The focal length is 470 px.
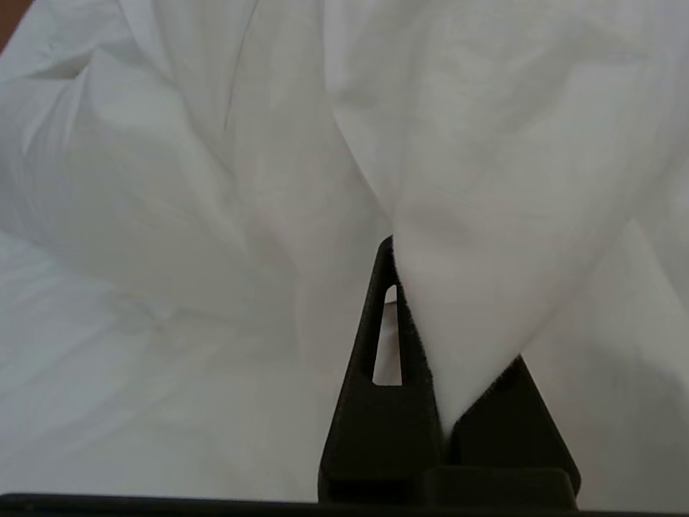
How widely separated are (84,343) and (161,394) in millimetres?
104

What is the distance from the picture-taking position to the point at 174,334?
357 millimetres

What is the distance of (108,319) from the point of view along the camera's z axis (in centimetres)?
39.1

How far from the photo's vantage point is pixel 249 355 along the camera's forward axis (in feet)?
1.048

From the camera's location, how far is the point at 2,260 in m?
0.520

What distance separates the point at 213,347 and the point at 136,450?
0.256 feet

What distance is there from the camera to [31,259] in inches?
19.74

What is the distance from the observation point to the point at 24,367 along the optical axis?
14.81 inches

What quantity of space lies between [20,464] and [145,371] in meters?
0.087

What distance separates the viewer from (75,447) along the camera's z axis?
0.305m

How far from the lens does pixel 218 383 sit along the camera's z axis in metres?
0.310

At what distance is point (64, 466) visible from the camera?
0.297 meters

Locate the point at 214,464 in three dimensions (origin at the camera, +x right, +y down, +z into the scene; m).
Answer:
(-0.072, 0.116, 0.267)

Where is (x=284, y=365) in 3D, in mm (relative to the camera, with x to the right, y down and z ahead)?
(-38, 69, 304)

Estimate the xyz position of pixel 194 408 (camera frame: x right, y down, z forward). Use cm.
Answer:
(-9.4, 9.5, 30.0)

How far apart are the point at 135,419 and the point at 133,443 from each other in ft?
0.056

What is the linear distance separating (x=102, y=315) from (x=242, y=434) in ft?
0.632
